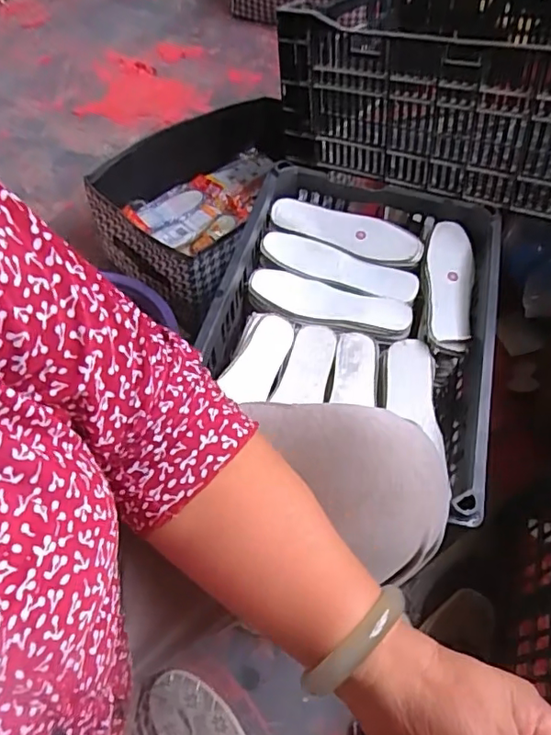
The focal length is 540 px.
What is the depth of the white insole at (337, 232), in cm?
80.2
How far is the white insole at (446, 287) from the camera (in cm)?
74.9
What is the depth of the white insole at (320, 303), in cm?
75.1
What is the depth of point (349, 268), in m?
0.776
